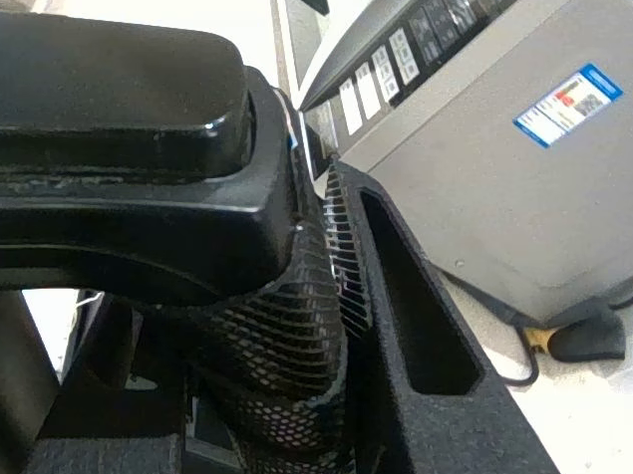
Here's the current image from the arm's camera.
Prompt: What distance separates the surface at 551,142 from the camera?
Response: About 530 millimetres from the camera.

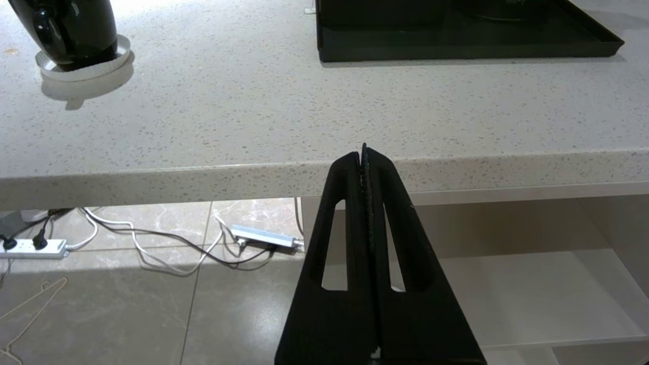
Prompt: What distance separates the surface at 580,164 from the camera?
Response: About 341 millimetres from the camera.

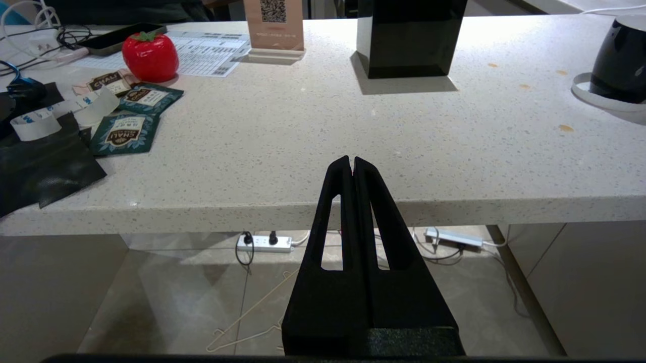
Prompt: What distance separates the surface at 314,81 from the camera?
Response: About 525 millimetres from the camera.

